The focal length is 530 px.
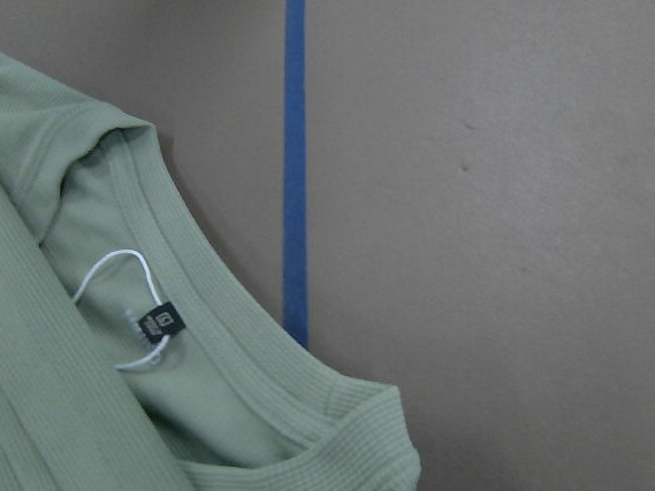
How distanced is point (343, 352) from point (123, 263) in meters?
0.099

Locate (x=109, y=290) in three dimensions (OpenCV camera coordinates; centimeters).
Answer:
(-8.9, 1.8, 22.1)

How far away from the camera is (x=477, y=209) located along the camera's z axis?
217 mm

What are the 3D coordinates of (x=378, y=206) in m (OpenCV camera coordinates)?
(0.021, -0.017, 0.224)

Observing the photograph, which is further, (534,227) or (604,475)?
(534,227)

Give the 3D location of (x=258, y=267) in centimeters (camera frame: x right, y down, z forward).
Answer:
(-2.8, 0.9, 22.1)

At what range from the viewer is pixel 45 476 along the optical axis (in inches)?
7.18

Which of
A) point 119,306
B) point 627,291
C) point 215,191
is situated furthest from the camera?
point 215,191

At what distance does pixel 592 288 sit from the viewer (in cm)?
19.7

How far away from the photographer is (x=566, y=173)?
0.217m

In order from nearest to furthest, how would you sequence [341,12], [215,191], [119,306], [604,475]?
1. [604,475]
2. [119,306]
3. [215,191]
4. [341,12]

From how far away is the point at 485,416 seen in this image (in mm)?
184

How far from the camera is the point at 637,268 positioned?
0.646ft

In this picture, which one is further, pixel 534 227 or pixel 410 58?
pixel 410 58

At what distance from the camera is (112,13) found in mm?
294

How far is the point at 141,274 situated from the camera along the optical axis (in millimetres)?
222

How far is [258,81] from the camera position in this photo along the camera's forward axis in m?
0.260

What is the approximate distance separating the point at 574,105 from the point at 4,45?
0.968ft

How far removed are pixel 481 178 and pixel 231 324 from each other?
11.8 centimetres

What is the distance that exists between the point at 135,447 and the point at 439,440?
10.4 cm

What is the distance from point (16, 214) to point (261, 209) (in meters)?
0.102

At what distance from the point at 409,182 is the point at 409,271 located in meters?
0.041

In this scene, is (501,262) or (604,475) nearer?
(604,475)
